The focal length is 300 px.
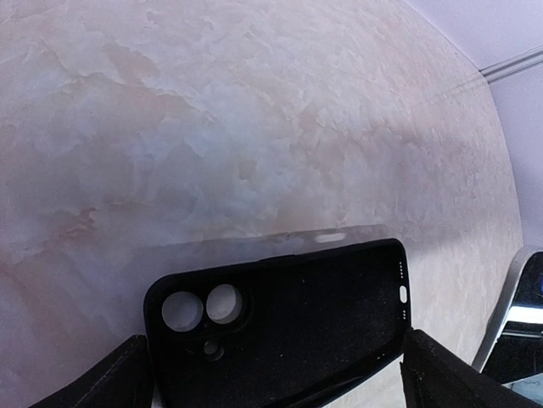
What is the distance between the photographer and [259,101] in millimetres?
146

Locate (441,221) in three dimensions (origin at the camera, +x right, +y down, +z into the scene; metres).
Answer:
(0.148, 0.015, 0.233)

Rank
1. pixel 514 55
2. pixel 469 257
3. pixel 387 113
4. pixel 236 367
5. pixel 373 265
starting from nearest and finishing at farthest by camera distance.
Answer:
pixel 236 367
pixel 373 265
pixel 387 113
pixel 469 257
pixel 514 55

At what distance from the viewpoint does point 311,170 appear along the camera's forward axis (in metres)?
0.157

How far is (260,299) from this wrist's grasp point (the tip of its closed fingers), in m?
0.031

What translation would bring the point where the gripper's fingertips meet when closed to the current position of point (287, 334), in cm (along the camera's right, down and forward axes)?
(0.5, 0.8, 3.2)

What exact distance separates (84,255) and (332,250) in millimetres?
116

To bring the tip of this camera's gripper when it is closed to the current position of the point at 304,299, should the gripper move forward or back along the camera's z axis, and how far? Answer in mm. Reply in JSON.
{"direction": "forward", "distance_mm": 40}

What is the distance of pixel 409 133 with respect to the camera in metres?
0.225

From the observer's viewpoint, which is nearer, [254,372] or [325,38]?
[254,372]

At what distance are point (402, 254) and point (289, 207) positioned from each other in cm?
9.1

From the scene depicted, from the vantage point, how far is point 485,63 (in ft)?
1.682

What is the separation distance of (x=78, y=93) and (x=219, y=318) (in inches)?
4.25

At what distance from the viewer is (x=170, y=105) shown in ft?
0.393

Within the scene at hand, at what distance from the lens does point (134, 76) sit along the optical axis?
112 mm

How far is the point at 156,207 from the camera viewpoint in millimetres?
110

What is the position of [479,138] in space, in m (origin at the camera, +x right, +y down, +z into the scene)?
(0.301, -0.096, 0.356)

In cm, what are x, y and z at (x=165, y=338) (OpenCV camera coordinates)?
(-4.0, 5.0, 10.0)

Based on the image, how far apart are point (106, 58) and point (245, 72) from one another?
0.070m

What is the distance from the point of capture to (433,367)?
0.071m

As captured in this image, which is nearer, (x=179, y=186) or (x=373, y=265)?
(x=179, y=186)

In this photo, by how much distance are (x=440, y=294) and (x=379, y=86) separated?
178mm

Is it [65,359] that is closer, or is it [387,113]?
[65,359]

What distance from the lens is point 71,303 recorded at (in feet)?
0.283

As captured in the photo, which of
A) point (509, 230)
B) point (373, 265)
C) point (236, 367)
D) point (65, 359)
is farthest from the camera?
point (509, 230)

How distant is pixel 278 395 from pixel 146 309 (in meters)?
0.072

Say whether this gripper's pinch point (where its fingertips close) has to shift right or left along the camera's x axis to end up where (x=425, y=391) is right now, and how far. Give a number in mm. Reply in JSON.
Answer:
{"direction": "right", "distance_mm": 48}
